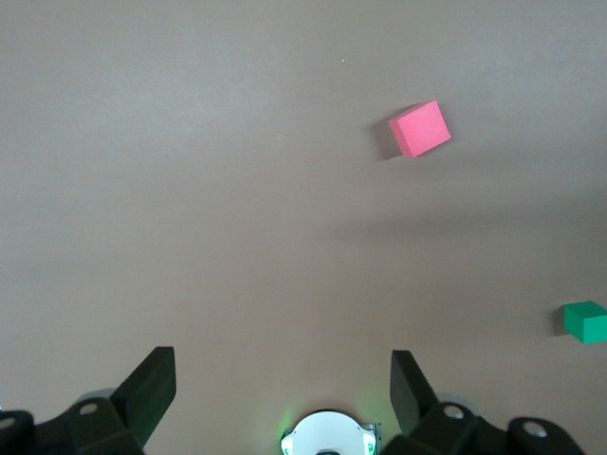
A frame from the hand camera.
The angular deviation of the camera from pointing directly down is 15°.
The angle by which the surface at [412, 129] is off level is 0°.
